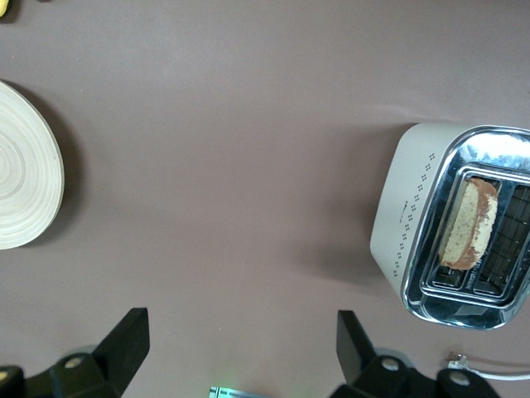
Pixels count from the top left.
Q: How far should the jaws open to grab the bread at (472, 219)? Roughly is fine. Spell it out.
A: two inches
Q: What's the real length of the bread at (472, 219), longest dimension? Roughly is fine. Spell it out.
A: four inches
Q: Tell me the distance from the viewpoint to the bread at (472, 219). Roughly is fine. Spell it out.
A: thirteen inches
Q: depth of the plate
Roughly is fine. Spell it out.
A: twenty inches
